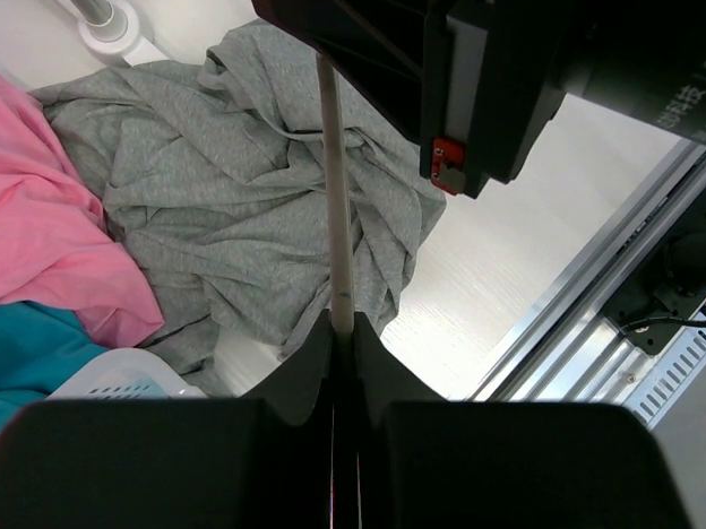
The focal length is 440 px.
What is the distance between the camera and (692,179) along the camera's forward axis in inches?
18.18

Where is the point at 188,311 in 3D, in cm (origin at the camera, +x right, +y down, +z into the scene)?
(-14.7, 4.2, 39.3)

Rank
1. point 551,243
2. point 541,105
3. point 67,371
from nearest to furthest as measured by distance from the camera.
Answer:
point 541,105 → point 67,371 → point 551,243

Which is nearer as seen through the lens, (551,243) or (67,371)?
(67,371)

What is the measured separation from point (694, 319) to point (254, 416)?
1.782 feet

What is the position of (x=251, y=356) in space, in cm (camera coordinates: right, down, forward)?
(-9.5, 8.6, 41.3)

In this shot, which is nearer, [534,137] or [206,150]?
[534,137]

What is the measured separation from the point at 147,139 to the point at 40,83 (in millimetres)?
132

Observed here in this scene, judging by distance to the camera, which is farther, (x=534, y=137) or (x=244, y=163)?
(x=244, y=163)

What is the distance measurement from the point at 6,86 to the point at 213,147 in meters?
0.197

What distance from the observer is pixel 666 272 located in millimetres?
433

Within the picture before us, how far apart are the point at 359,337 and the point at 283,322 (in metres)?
0.299

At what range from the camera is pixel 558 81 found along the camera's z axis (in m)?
0.077

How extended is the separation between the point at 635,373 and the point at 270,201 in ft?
1.309

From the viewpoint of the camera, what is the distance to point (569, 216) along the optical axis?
17.60 inches

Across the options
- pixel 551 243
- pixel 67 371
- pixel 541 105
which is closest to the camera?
pixel 541 105

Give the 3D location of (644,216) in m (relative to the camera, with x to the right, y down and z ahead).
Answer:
(0.304, -0.050, 0.456)

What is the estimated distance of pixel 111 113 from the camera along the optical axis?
0.396 meters

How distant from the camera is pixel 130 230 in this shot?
0.388 m

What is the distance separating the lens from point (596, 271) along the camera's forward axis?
44.7 centimetres

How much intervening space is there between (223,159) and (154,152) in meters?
0.067

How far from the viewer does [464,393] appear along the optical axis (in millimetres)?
425

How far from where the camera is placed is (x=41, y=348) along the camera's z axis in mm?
375
